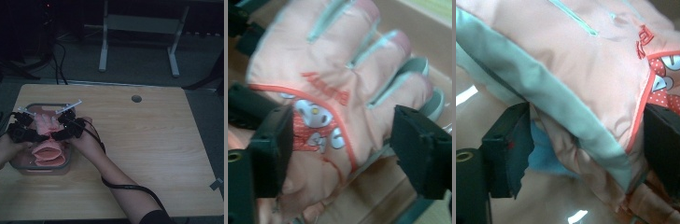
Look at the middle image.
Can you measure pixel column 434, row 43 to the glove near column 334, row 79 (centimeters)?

Around 12.7 centimeters.

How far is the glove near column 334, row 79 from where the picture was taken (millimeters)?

Around 118 millimeters.

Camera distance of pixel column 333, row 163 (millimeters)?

Around 116 millimeters.

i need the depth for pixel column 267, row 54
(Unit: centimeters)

Around 11.8 centimeters.

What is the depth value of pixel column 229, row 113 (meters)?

Around 0.084 meters.

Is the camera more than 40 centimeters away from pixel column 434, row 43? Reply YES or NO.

NO.

